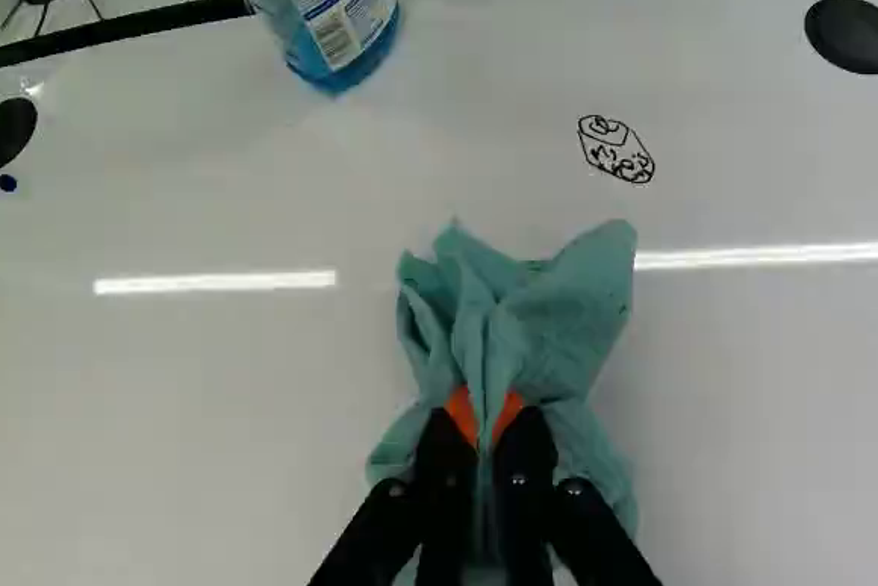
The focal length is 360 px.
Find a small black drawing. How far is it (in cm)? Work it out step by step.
Position in the image: (616, 150)
Opposite edges: (577, 129), (654, 168)
Apparent size = √((654 − 577)² + (168 − 129)²) = 86 px
Real size ≈ 7.0 cm
Distance from the camera = focal length × real size ÷ apparent size = 360 × 7.0 ÷ 86 = 29.3 cm
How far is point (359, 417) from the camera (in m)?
0.259
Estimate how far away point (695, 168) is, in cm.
28.5
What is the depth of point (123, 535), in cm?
25.0
